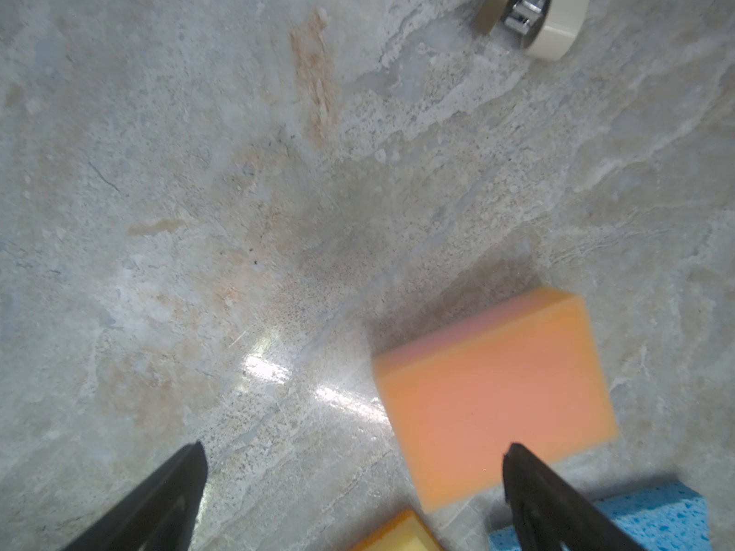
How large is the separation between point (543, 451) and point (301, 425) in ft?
0.41

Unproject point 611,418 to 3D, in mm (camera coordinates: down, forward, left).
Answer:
(63, 151, -115)

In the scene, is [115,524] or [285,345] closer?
[115,524]

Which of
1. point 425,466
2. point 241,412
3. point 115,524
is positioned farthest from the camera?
point 241,412

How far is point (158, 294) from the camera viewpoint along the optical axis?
0.525 ft

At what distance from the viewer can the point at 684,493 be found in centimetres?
18.2

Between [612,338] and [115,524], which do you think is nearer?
[115,524]

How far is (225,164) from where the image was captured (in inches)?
6.08

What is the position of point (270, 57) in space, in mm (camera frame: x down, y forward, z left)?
(-98, 150, 48)

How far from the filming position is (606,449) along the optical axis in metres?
0.19

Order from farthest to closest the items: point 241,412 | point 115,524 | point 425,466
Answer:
point 241,412 > point 425,466 > point 115,524

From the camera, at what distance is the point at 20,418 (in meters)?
0.16

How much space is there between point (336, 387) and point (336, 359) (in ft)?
0.05

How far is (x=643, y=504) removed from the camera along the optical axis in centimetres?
18.0

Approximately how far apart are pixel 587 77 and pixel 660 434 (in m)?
0.19

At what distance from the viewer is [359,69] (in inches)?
6.03

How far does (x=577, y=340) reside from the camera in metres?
0.14

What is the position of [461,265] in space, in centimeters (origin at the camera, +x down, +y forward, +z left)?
(-0.5, 16.8, -4.9)

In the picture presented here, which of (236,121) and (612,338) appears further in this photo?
(612,338)

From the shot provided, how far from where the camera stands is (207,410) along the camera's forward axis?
169 mm

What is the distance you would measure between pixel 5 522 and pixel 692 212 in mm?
421

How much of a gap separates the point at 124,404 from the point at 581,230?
26.5cm

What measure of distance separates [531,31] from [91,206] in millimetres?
226
